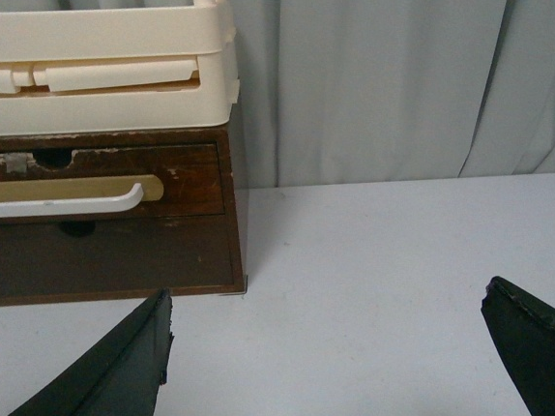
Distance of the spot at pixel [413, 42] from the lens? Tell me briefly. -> The spot at pixel [413, 42] is at a depth of 22.3 in.
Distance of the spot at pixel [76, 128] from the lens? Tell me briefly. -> The spot at pixel [76, 128] is at a depth of 14.2 in.
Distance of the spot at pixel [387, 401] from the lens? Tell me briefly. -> The spot at pixel [387, 401] is at a depth of 14.1 in.
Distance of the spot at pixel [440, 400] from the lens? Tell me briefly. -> The spot at pixel [440, 400] is at a depth of 14.1 in.
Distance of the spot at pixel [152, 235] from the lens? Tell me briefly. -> The spot at pixel [152, 235] is at a depth of 16.7 in.
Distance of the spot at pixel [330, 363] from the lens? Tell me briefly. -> The spot at pixel [330, 363] is at a depth of 15.6 in.
